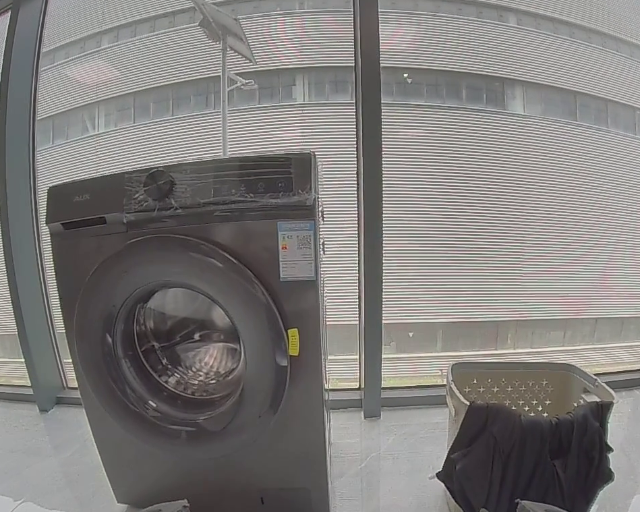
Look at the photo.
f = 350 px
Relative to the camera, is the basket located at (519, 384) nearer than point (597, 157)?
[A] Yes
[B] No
A

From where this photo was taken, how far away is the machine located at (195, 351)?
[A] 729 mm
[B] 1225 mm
A

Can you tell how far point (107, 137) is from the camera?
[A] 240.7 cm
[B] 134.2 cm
B

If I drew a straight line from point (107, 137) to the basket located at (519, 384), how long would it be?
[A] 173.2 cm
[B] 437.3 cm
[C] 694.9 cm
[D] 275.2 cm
A

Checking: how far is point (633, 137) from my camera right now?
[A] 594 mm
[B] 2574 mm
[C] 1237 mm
C

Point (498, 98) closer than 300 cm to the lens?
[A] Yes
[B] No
A

